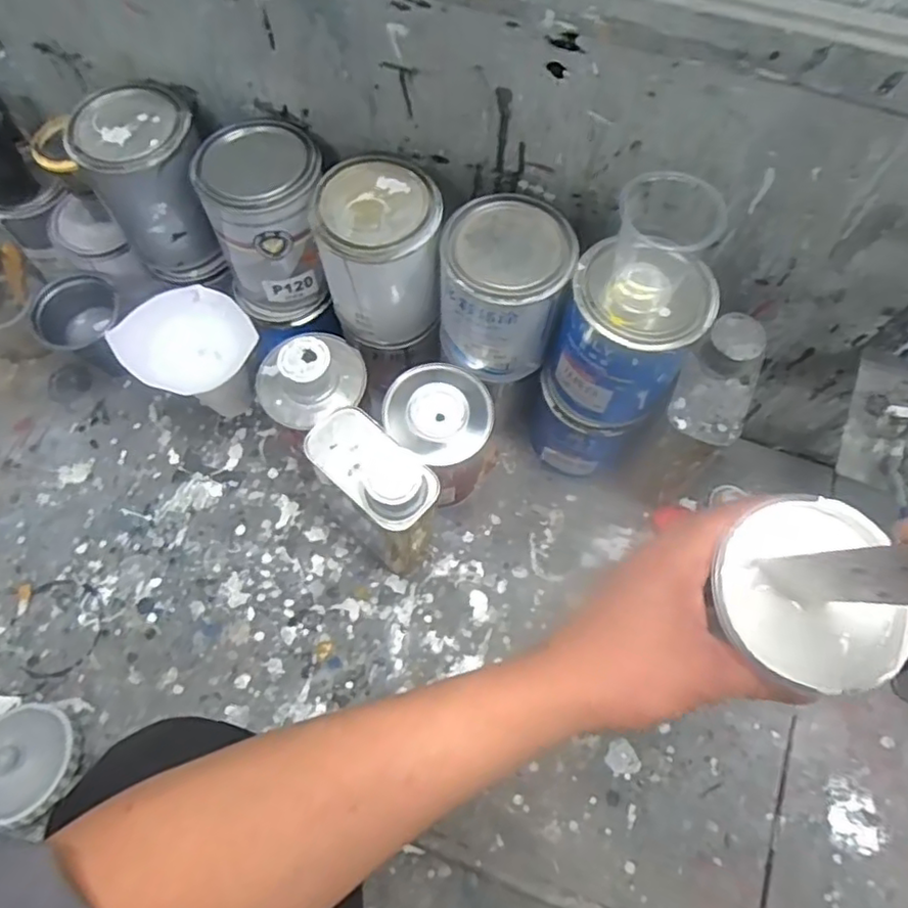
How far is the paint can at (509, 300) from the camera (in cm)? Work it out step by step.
Edge pixels: (509, 194), (509, 383)
Real size ≈ 16.3 cm
Apparent size = 383 - 194 = 189 px
Focal length ≈ 660 px
Distance from the camera = focal length · real size / apparent size = 660 · 16.3 / 189 = 56.9 cm
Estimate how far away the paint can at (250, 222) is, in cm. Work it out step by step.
Edge pixels: (264, 118), (270, 324)
Real size ≈ 18.9 cm
Apparent size = √((270 - 264)² + (324 - 118)²) = 206 px
Distance from the camera = focal length · real size / apparent size = 660 · 18.9 / 206 = 60.6 cm
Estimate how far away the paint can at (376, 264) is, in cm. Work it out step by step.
Edge pixels: (376, 154), (376, 348)
Real size ≈ 17.3 cm
Apparent size = 348 - 154 = 194 px
Distance from the camera = focal length · real size / apparent size = 660 · 17.3 / 194 = 58.9 cm
